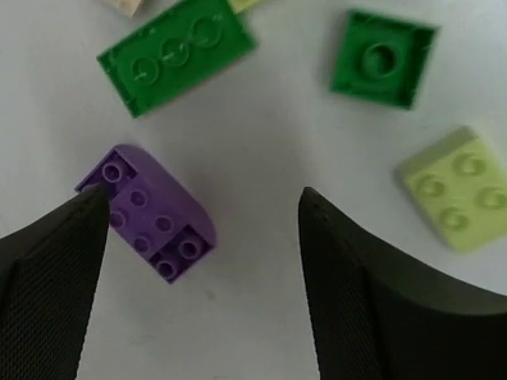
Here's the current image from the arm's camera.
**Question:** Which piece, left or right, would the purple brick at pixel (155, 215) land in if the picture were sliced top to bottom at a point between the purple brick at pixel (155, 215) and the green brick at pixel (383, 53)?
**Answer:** left

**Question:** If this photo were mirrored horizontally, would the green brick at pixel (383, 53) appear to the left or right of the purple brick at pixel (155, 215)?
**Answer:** left

